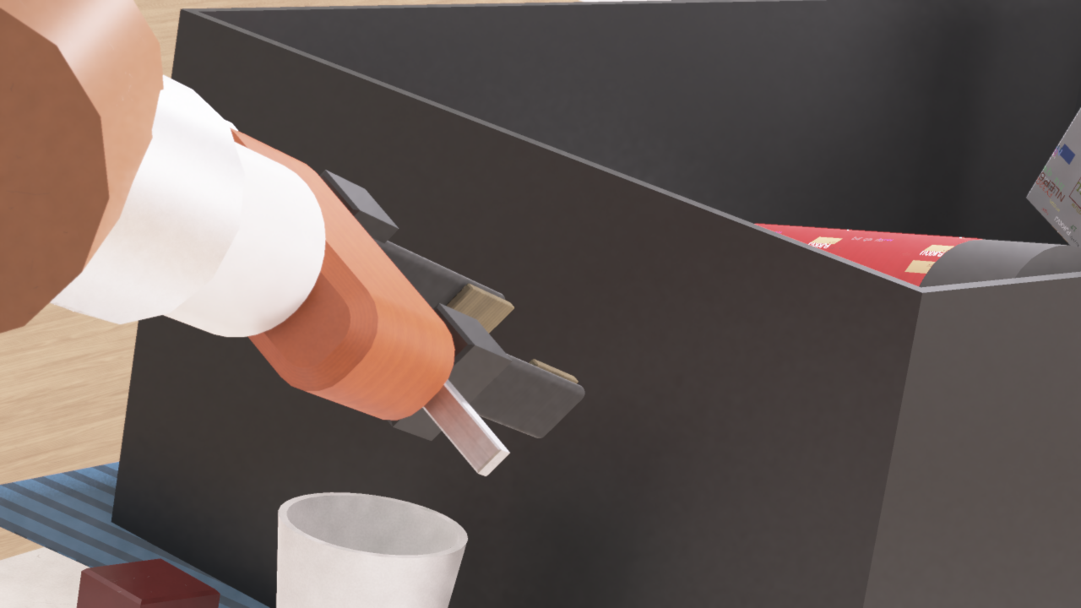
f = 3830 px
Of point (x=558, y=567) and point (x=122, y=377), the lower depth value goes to point (x=558, y=567).
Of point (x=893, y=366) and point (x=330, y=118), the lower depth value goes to point (x=893, y=366).
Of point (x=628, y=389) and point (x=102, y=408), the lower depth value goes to point (x=628, y=389).
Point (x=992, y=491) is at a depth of 4.4 feet.
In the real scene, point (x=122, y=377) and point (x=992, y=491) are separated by 9.5 feet, point to point.
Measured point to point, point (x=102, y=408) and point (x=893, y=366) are 9.2 feet apart.
